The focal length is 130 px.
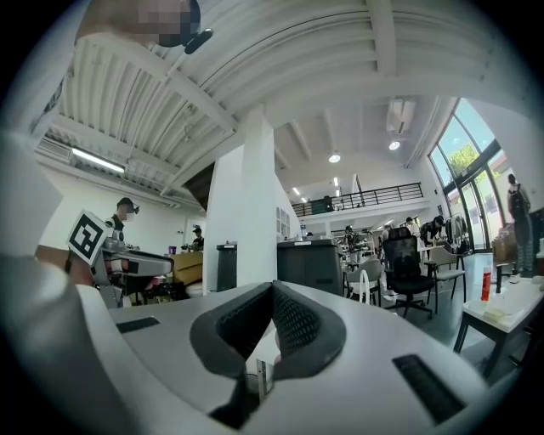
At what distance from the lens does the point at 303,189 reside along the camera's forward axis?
264.18 inches

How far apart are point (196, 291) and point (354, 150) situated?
748.5 centimetres

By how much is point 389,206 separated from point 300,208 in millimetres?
4180

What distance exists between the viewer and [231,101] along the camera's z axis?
1150mm

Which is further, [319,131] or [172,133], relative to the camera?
[319,131]

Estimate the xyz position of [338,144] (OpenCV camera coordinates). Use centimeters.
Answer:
(298.8, -339.7, 507.3)

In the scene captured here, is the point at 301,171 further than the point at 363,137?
Yes

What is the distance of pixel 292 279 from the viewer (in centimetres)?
95.7

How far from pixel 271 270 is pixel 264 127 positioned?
1.328 metres

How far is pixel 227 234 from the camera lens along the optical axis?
167.0 cm

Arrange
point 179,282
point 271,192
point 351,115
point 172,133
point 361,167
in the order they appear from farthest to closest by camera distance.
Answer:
1. point 361,167
2. point 351,115
3. point 172,133
4. point 179,282
5. point 271,192

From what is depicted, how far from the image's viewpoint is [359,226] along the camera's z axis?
5.720m

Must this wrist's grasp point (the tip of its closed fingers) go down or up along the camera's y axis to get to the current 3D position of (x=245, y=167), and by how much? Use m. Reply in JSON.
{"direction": "up", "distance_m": 0.491}

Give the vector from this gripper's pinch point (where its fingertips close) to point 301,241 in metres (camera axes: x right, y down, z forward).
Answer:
(0.214, 0.121, 0.837)

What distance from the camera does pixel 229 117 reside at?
129.3cm

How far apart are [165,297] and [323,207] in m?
6.204

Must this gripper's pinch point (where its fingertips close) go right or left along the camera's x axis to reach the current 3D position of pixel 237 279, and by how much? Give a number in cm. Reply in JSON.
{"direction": "left", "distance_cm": 25.1}

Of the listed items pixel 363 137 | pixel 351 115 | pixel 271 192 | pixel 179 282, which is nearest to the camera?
pixel 271 192

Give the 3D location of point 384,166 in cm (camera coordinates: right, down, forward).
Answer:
(525.9, -249.6, 472.6)

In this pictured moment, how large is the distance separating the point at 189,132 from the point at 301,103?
1.561m

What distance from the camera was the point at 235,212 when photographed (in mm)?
1854

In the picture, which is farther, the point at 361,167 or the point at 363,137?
the point at 361,167

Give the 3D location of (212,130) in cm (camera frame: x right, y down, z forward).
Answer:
(-85.2, -123.8, 149.6)

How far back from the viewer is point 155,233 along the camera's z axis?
2786 millimetres

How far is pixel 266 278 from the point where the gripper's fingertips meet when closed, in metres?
0.845

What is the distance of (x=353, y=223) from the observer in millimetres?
5511

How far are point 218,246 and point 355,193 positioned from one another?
619.5 centimetres
